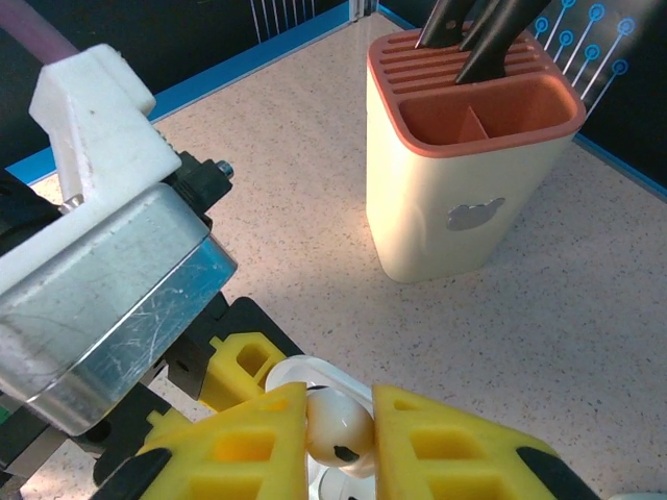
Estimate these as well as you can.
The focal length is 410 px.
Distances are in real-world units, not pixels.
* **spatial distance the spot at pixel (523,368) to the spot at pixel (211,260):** 38.4 centimeters
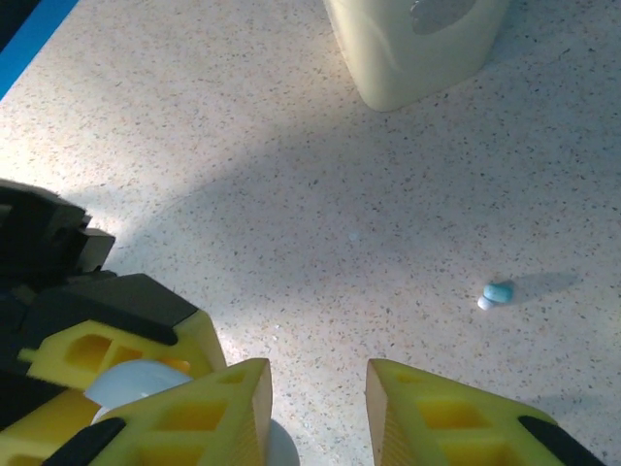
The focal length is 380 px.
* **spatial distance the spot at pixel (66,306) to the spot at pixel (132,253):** 32.8 centimeters
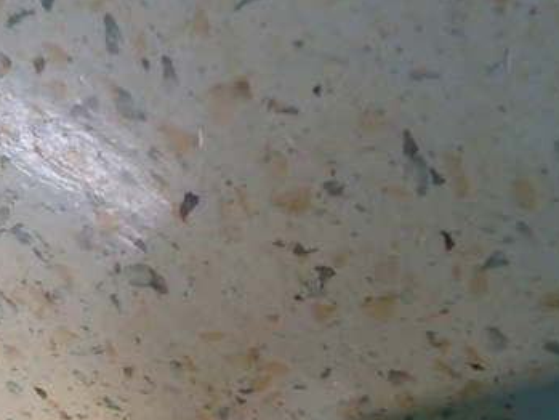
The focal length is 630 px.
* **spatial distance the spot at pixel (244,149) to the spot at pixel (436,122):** 2.0 centimeters
